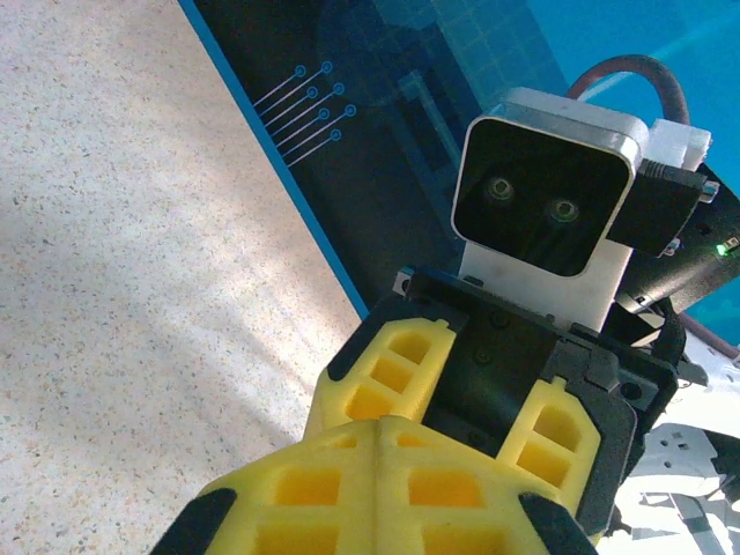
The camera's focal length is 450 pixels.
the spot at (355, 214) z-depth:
72 cm.
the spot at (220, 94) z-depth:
63 cm.
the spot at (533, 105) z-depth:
12 cm.
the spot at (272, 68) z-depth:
70 cm.
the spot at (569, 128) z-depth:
11 cm.
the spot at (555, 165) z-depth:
12 cm.
